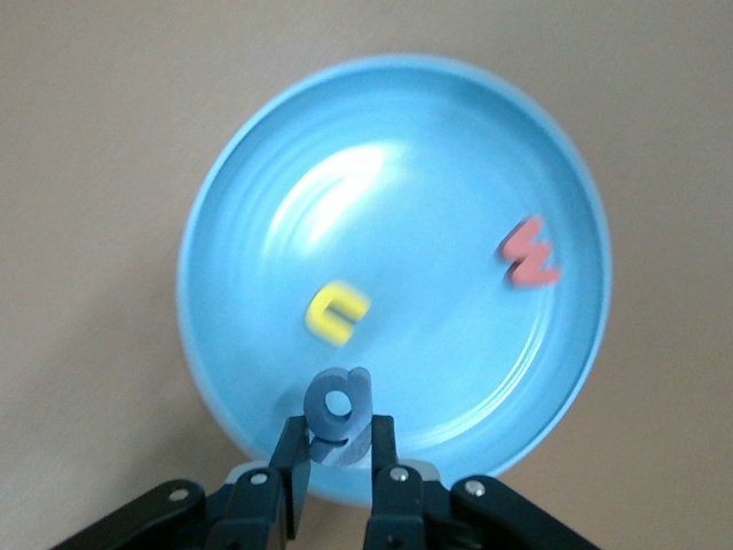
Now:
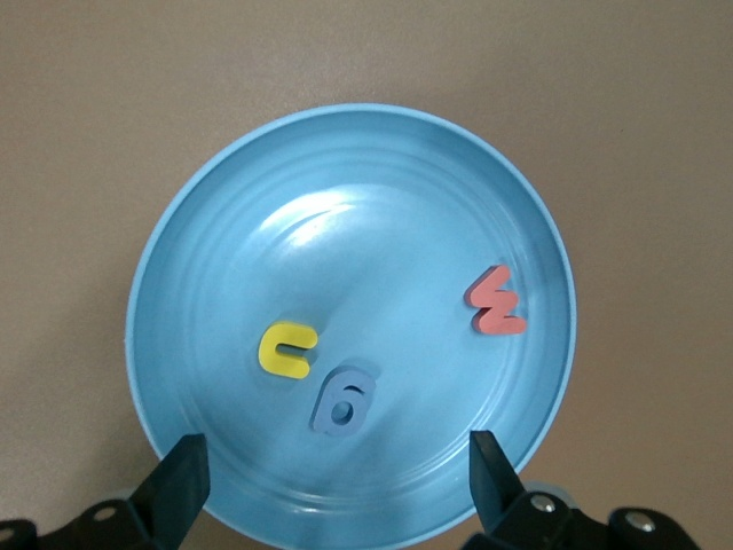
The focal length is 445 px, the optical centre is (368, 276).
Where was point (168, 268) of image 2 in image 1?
[215, 230]
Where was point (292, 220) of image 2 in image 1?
[329, 180]
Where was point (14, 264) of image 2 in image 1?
[62, 234]
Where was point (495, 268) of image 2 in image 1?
[527, 220]
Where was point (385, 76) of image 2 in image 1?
[411, 36]
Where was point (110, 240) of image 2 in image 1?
[153, 207]
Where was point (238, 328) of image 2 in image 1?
[282, 289]
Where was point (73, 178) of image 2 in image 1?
[115, 147]
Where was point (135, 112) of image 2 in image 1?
[172, 80]
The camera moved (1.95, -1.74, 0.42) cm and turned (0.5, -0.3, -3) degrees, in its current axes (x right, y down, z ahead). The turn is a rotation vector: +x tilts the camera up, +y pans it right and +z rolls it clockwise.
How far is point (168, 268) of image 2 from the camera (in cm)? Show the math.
In image 1: (215, 230)
Lens distortion: small
Corrected for the turn = (215, 230) rotated by (-0.5, 0.3, 3) degrees = (220, 226)
Parallax in x = 220 - 168 = 52 px
Pixels from centre = 220 - 368 = -148 px
Depth = (focal length × move right - pixels from centre × move ahead) / parallax = (445 × 1.95 - (-148) × 0.42) / 52 = (867.75 - (-62.16)) / 52 = 929.91 / 52 = 17.9 cm
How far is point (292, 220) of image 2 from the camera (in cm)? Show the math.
In image 1: (329, 180)
Lens distortion: small
Corrected for the turn = (329, 180) rotated by (-0.5, 0.3, 3) degrees = (336, 182)
Parallax in x = 336 - 292 = 44 px
Pixels from centre = 336 - 368 = -32 px
Depth = (focal length × move right - pixels from centre × move ahead) / parallax = (445 × 1.95 - (-32) × 0.42) / 44 = (867.75 - (-13.44)) / 44 = 881.19 / 44 = 20.0 cm
